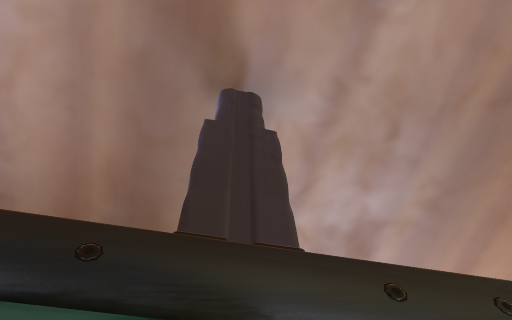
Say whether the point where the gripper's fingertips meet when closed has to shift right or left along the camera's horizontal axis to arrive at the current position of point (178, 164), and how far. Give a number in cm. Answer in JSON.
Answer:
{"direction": "left", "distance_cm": 3.9}

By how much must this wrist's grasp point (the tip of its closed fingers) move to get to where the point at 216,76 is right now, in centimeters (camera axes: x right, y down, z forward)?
(-1.2, -2.1, 1.1)

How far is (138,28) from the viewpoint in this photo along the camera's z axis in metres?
0.20

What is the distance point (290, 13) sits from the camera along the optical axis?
0.20 m

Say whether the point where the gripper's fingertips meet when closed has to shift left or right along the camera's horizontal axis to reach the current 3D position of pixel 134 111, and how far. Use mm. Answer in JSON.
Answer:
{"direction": "left", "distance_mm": 61}

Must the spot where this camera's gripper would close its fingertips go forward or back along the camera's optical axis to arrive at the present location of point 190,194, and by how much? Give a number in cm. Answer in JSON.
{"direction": "back", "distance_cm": 9.6}

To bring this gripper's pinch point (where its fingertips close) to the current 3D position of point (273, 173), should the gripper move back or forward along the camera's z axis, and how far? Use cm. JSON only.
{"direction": "back", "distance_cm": 7.6}

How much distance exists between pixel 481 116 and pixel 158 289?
0.23 m

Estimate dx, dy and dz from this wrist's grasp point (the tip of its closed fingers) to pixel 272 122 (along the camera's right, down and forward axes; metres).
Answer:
(0.020, 0.003, 0.026)

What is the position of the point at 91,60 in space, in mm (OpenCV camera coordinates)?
(-89, -54, 211)

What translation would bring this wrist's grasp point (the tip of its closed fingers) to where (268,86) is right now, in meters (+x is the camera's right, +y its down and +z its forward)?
(0.017, -0.016, 0.015)

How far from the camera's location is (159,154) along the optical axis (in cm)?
24.1

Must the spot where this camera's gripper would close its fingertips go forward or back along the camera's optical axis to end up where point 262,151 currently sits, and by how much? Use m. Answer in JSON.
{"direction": "back", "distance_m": 0.064}

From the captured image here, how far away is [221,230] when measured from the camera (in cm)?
9.8

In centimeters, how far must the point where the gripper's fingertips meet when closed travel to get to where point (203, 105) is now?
2.9

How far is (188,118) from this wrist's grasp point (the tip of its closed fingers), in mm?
38

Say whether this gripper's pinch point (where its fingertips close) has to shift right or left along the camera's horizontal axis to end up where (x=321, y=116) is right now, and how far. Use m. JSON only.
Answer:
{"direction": "right", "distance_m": 0.049}

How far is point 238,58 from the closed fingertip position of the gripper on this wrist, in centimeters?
3.1

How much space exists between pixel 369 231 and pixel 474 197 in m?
0.07

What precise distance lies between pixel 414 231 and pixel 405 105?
98 millimetres
